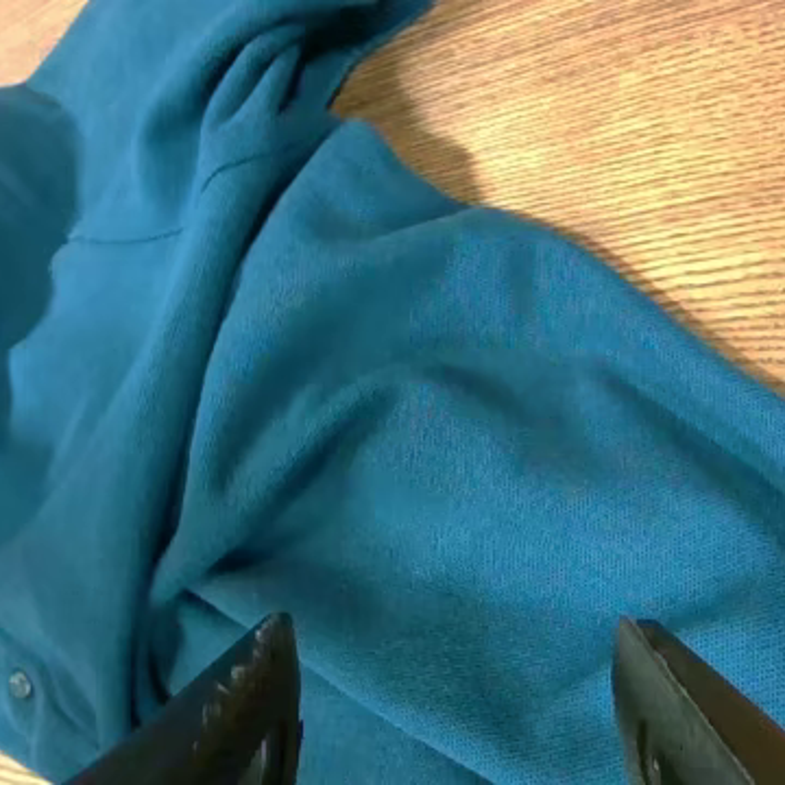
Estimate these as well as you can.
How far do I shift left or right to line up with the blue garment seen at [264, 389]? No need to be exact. Maybe 6 centimeters to the left.
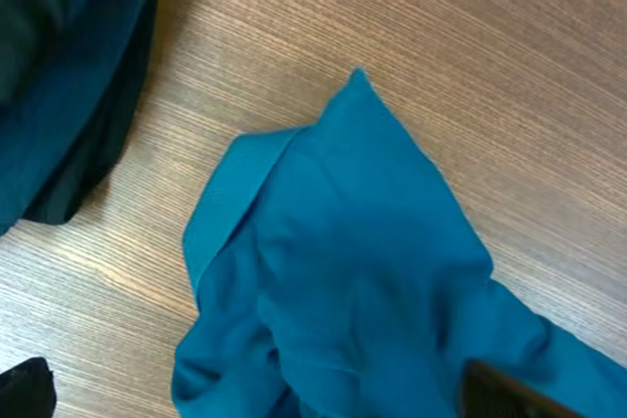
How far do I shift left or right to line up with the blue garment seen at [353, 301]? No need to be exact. Maybe 7 centimeters to the right.
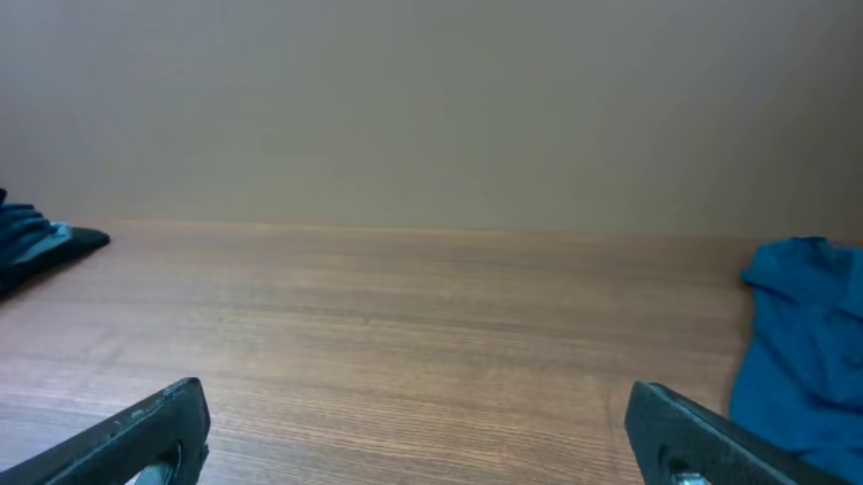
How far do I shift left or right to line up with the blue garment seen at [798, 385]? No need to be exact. Maybe 27 centimeters to the right.
